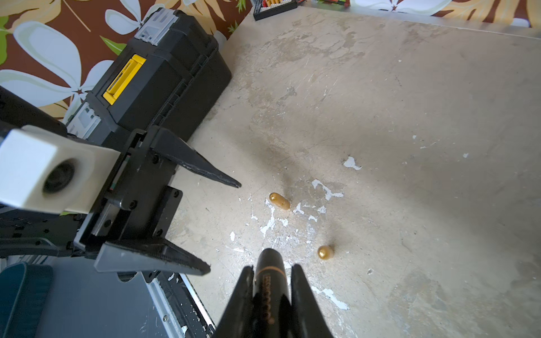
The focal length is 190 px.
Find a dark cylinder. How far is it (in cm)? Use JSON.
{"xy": [271, 295], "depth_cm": 7.8}
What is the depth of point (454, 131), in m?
0.31
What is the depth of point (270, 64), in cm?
52.9
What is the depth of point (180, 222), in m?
0.46
